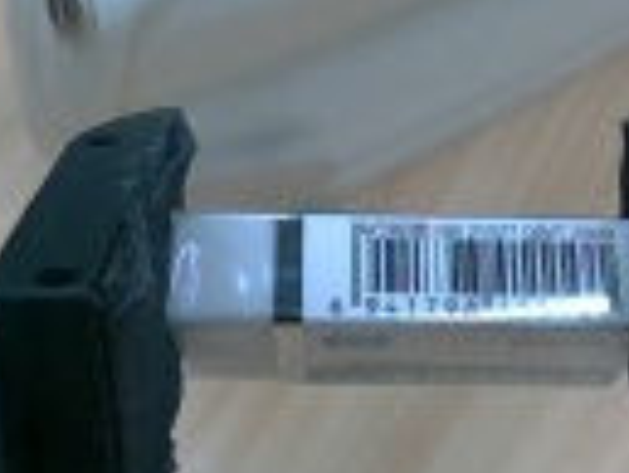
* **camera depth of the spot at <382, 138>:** 23.3 cm
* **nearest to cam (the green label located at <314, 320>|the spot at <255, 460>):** not in frame
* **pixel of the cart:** not visible
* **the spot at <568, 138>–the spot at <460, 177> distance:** 2.9 cm
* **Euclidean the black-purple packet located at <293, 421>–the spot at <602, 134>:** not visible
